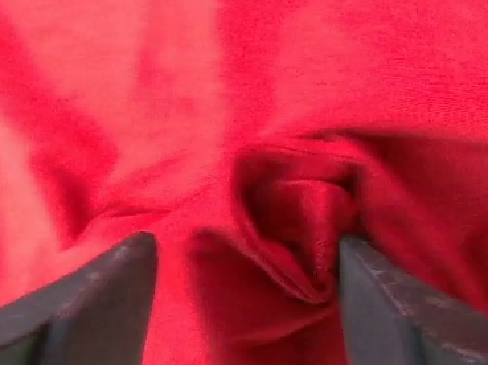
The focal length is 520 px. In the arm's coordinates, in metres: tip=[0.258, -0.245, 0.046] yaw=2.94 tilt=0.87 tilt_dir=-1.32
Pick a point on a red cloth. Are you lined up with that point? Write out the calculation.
Red cloth: pixel (249, 62)
Spot straight below the gripper: (242, 245)
Gap right in the picture ≈ -0.003 m
Gap up in the picture ≈ 0.053 m
Picture right, in the arm's axes = (cos(yaw), sin(yaw)) = (cos(2.94), sin(2.94)) = (-0.980, 0.200)
Picture up, in the arm's axes = (-sin(yaw), cos(yaw)) = (-0.200, -0.980)
Move = gap right × picture right + gap up × picture up = -0.003 × (-0.980, 0.200) + 0.053 × (-0.200, -0.980) = (-0.008, -0.053) m
Target = tip + move = (0.258, -0.245) + (-0.008, -0.053) = (0.250, -0.298) m
Distance to move = √((-0.008)² + (-0.053)²) = 0.054 m
Lined up (within 0.02 m)? 0.054 ≥ 0.02, so no
